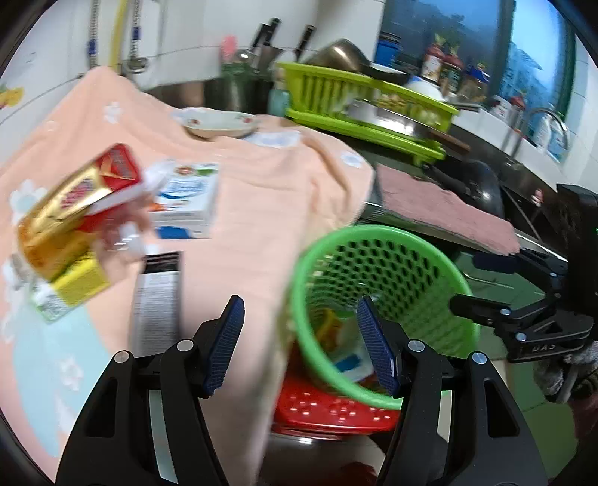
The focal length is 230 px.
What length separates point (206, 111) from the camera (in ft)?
1.607

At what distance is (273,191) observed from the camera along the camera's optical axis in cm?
30.3

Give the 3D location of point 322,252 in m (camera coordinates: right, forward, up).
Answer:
(0.029, 0.310, -0.015)

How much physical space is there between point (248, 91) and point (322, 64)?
0.271 m

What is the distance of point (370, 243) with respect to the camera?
0.357 m

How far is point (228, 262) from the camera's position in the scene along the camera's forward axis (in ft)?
0.725

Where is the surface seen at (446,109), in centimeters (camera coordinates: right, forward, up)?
(31.2, 36.2, 28.3)

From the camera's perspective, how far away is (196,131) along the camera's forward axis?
0.403 metres

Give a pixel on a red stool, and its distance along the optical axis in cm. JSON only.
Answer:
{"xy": [329, 408], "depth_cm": 35.7}

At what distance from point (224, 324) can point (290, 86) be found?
19.68 inches

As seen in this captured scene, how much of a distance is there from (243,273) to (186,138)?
35.3cm

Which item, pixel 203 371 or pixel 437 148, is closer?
pixel 203 371

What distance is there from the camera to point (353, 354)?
27.2cm

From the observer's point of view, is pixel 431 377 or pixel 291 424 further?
pixel 291 424

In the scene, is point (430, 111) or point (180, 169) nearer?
point (180, 169)

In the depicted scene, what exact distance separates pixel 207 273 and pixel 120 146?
151mm

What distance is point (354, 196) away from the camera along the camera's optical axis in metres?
0.334

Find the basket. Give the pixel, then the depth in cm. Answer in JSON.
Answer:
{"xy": [374, 229], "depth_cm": 34.4}

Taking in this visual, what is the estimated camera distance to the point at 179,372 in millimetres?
58
